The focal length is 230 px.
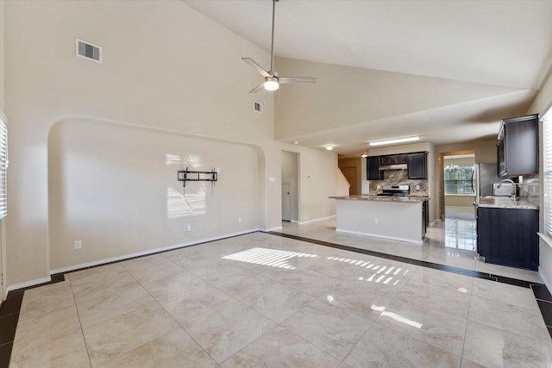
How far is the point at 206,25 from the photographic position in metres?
4.84

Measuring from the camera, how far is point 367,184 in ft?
25.9

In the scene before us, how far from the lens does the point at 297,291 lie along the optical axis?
269 centimetres

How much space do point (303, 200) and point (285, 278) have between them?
169 inches

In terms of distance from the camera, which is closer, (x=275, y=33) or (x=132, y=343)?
(x=132, y=343)

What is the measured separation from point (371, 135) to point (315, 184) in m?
2.62

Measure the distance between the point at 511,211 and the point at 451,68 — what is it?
2.21 metres

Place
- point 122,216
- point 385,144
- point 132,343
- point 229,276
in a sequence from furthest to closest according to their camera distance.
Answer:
1. point 385,144
2. point 122,216
3. point 229,276
4. point 132,343

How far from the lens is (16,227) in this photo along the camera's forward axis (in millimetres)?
2881

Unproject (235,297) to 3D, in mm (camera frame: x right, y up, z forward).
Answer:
(-456, -1268, 2572)

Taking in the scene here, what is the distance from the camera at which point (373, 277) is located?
3.09 meters

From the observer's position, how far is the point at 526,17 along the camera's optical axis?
181 centimetres

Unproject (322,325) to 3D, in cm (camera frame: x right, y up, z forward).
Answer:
(41, -126, 205)

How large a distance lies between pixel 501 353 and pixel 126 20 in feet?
19.6

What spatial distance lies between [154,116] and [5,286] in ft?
9.59

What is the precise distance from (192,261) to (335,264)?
2.31 meters

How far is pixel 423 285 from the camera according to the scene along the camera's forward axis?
110 inches

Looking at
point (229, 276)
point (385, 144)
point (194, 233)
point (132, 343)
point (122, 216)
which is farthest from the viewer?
point (385, 144)

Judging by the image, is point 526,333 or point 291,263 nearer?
point 526,333

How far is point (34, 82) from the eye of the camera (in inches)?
118

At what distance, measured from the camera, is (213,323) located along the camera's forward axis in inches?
82.8

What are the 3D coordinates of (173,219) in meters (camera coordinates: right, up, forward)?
(-2.02, -0.70, 4.57)
